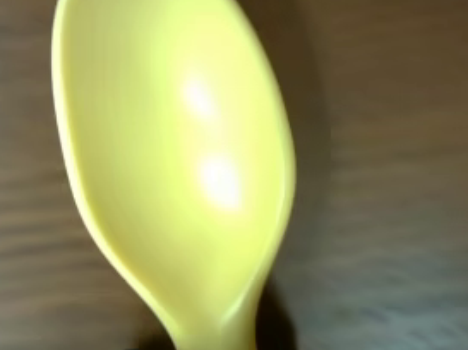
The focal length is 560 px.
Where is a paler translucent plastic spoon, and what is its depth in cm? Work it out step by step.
Position in the image: (177, 143)
Edges: (92, 233), (292, 187)
Apparent size = √((292 − 92)² + (233 − 187)²) = 205 px
True size ≈ 3.1 cm
Depth = focal length × true size ÷ apparent size = 560 × 3.1 ÷ 205 = 8.5 cm
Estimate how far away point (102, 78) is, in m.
0.082
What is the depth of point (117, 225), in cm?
8.4
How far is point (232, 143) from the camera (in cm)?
8.2
